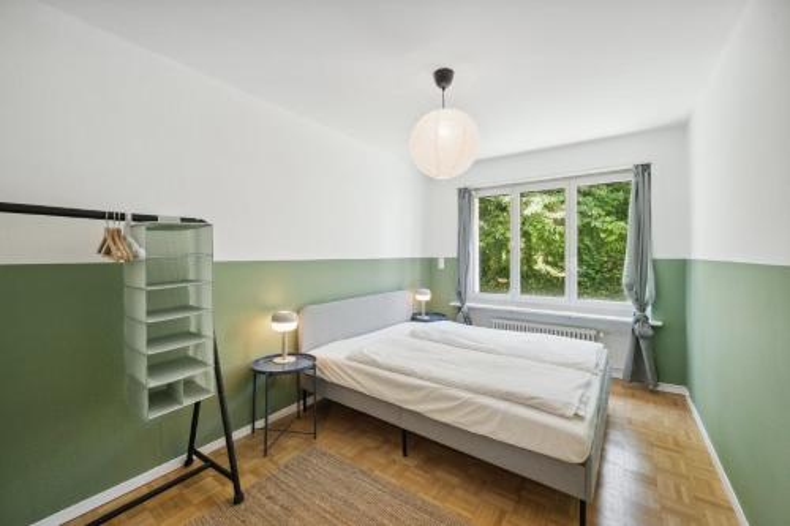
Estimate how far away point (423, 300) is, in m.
4.20
